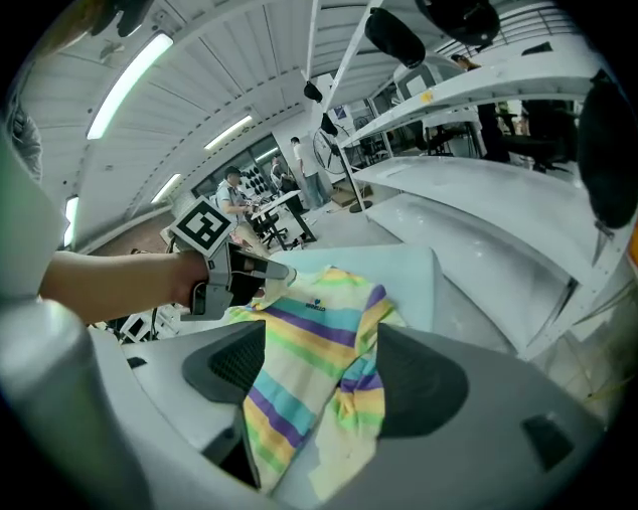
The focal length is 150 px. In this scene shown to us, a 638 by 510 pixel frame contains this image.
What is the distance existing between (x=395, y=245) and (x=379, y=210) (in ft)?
4.941

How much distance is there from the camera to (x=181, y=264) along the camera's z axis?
0.508 feet

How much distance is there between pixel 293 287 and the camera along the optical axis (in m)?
0.423

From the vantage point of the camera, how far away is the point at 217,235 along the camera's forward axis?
0.560ft

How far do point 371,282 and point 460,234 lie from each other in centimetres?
102.9

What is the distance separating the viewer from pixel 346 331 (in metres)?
0.222

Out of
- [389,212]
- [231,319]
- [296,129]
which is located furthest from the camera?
[296,129]

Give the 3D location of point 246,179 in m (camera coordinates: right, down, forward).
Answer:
(-2.402, -2.467, 4.382)

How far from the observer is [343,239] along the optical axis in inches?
73.83

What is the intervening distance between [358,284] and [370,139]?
17.904 feet

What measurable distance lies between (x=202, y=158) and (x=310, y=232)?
432.9 centimetres

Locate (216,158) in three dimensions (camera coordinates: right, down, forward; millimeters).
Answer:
(-3214, -3006, 3724)

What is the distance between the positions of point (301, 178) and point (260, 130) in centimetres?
199.5

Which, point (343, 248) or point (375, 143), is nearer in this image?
point (343, 248)

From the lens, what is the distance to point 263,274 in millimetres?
222

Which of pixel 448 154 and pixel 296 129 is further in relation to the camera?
pixel 296 129

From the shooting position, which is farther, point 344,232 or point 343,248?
point 344,232

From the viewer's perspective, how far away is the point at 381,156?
419.9 centimetres

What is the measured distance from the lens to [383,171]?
3.699 feet

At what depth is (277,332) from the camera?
31.2 centimetres

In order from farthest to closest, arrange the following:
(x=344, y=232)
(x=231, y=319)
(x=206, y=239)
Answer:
(x=344, y=232), (x=231, y=319), (x=206, y=239)

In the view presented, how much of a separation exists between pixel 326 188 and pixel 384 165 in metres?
3.230

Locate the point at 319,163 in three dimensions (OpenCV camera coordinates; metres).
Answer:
(0.011, -2.635, 3.951)
